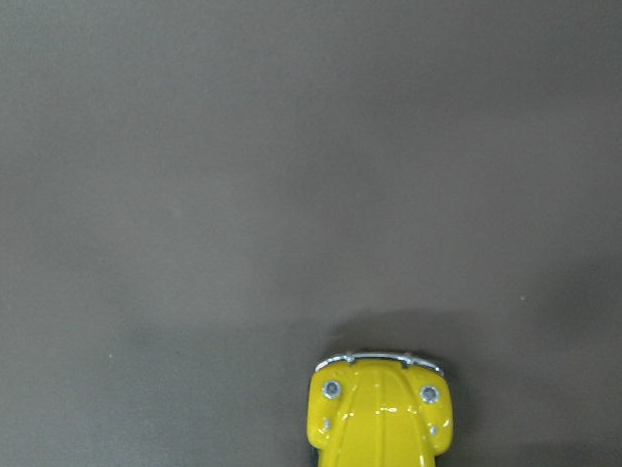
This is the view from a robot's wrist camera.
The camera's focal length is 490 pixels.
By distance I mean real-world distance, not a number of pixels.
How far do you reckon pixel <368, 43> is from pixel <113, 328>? About 0.14 m.
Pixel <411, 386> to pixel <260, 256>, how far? About 0.07 m.
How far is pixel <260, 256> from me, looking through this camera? About 0.17 m.
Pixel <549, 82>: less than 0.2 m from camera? Yes.
